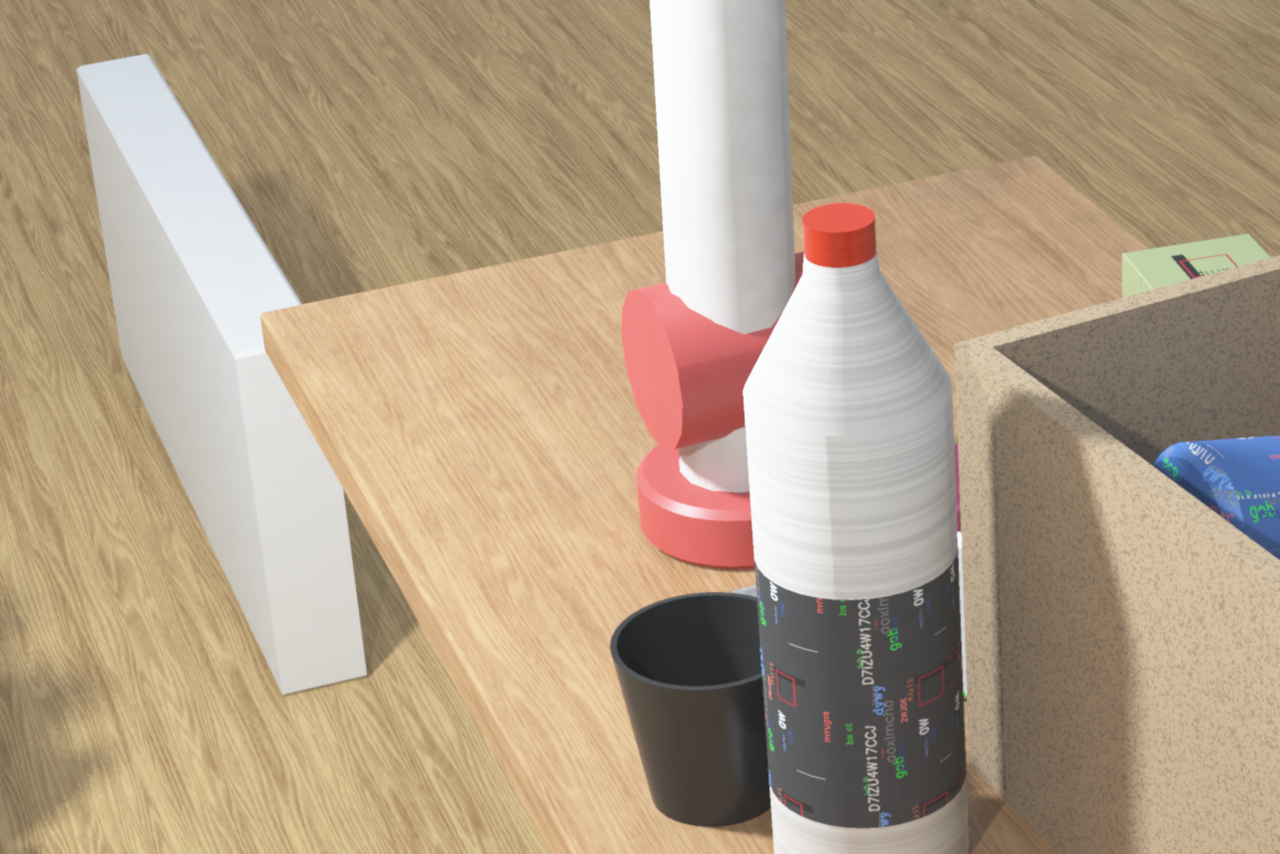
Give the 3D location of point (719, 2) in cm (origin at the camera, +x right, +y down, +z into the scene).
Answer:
(3.8, -20.5, 166.0)

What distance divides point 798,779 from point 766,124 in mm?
364

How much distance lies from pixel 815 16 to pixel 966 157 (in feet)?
1.64

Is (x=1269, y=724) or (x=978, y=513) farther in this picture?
(x=978, y=513)

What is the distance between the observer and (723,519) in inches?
69.88

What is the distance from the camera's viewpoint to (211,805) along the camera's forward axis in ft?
8.98

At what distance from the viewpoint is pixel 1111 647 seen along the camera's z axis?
1.44 metres

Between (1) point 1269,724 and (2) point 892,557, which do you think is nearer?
(1) point 1269,724

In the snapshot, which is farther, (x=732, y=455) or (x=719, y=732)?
(x=732, y=455)

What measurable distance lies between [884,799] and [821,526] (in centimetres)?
13.7

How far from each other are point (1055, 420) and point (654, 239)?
0.77 meters

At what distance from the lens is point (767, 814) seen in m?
1.58

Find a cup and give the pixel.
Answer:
[697, 725]

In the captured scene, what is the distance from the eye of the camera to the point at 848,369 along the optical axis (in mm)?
1411

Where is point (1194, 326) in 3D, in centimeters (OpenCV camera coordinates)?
(24.9, -4.5, 154.5)

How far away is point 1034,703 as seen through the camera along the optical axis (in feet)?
5.00

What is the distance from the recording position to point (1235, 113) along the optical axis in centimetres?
385.7

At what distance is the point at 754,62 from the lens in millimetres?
1681
